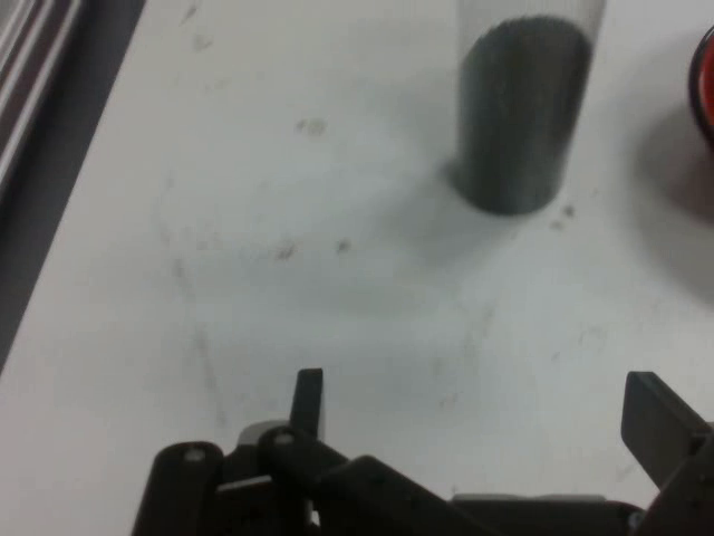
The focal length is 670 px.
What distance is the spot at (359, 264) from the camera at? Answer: 39.2 centimeters
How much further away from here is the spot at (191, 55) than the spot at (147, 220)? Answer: 6.9 centimeters
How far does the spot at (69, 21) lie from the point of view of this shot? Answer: 52.6 centimeters
